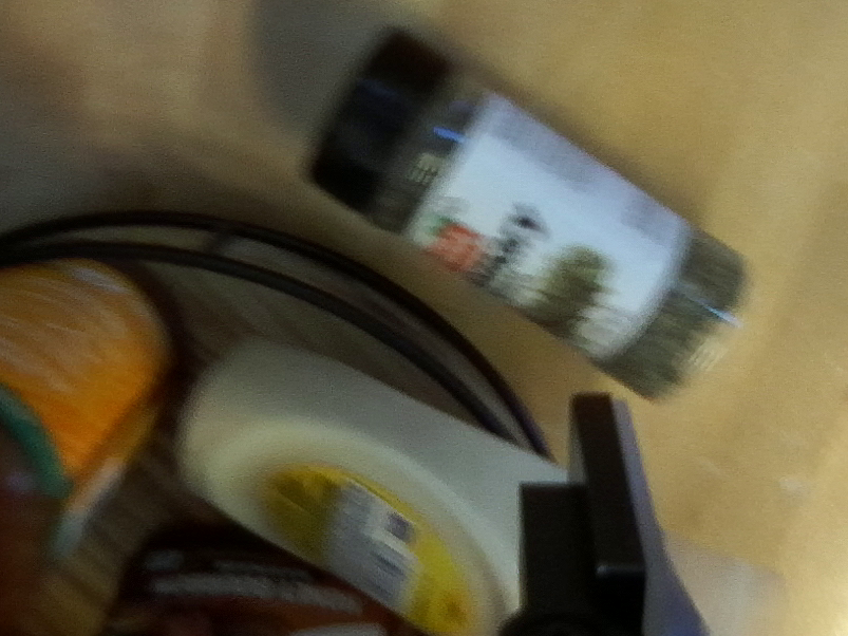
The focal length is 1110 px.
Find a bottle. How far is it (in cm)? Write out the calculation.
Position in the image: (443, 164)
Edges: (343, 96), (720, 338)
Apparent size = √((720 - 343)² + (338 - 96)²) = 448 px
Real size ≈ 10.6 cm
Depth = focal length × real size / apparent size = 1110 × 10.6 / 448 = 26.3 cm
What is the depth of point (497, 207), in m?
0.258
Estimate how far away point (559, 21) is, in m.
0.287
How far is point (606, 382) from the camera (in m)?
0.322
